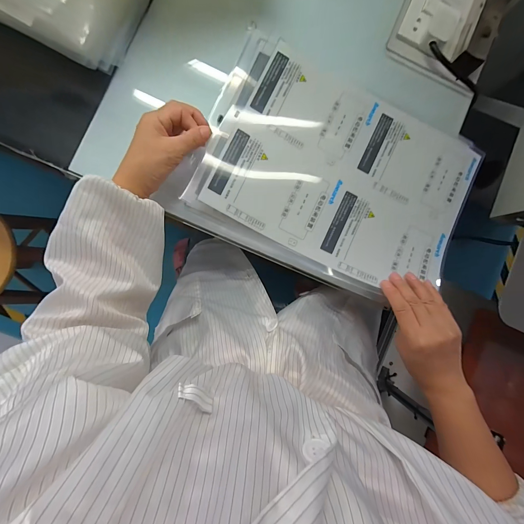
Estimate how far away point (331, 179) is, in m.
0.37
